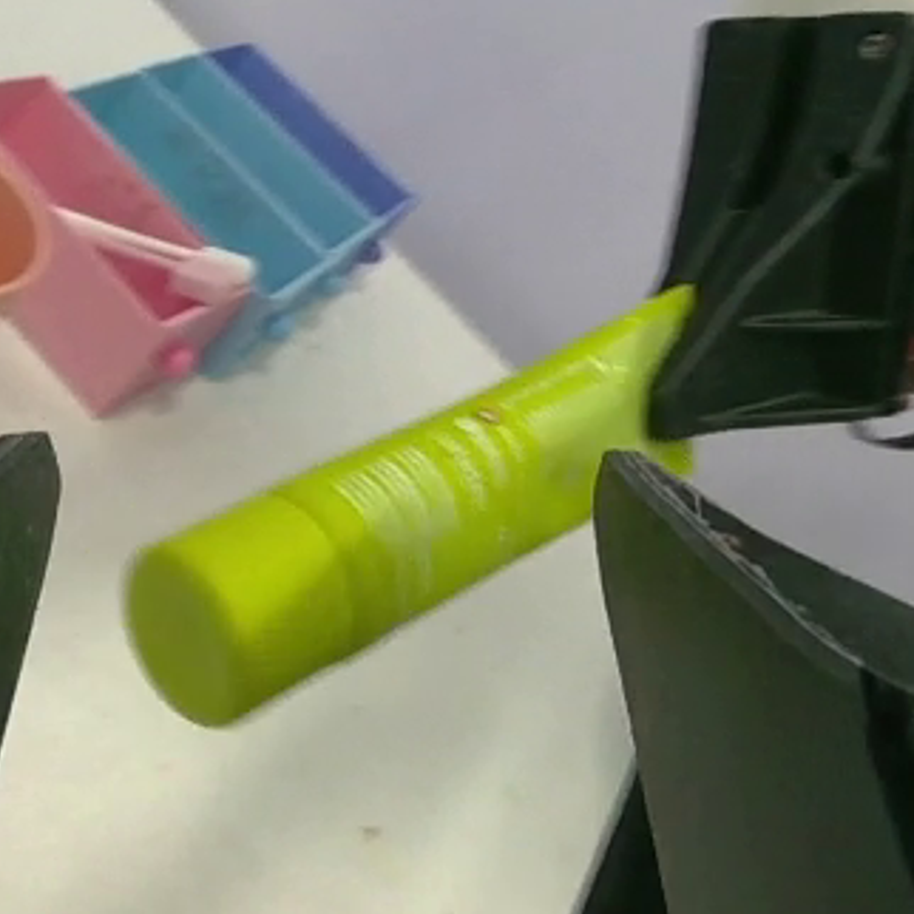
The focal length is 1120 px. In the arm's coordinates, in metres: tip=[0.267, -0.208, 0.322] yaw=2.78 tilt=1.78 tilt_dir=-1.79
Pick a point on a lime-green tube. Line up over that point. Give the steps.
Lime-green tube: pixel (279, 588)
Going straight down, the gripper lands at: (246, 548)
Error right in the image ≈ 0.006 m
Error up in the image ≈ -0.003 m
Image right, in the arm's axes = (cos(yaw), sin(yaw)) = (cos(2.78), sin(2.78)) = (-0.935, 0.354)
Image up, in the arm's axes = (-sin(yaw), cos(yaw)) = (-0.354, -0.935)
Move = error right × image right + error up × image up = 0.006 × (-0.935, 0.354) + (-0.003) × (-0.354, -0.935) = (-0.005, 0.005) m
New position = tip + move = (0.267, -0.208) + (-0.005, 0.005) = (0.262, -0.203) m
Distance to move = √((-0.005)² + 0.005²) = 0.007 m
Lined up already (within 0.02 m)? 0.007 < 0.02, so yes
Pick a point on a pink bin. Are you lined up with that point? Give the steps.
Pink bin: pixel (109, 325)
Going straight down, the gripper lands at: (246, 548)
Error right in the image ≈ 0.020 m (measured parallel to the ground, though from here the point appears left of the landing spot)
Error up in the image ≈ 0.328 m
Image right, in the arm's axes = (cos(yaw), sin(yaw)) = (cos(2.78), sin(2.78)) = (-0.935, 0.354)
Image up, in the arm's axes = (-sin(yaw), cos(yaw)) = (-0.354, -0.935)
Move = error right × image right + error up × image up = 0.020 × (-0.935, 0.354) + 0.328 × (-0.354, -0.935) = (-0.135, -0.300) m
New position = tip + move = (0.267, -0.208) + (-0.135, -0.300) = (0.132, -0.508) m
Distance to move = √((-0.135)² + (-0.300)²) = 0.329 m
Lined up (within 0.02 m)? 0.329 ≥ 0.02, so no
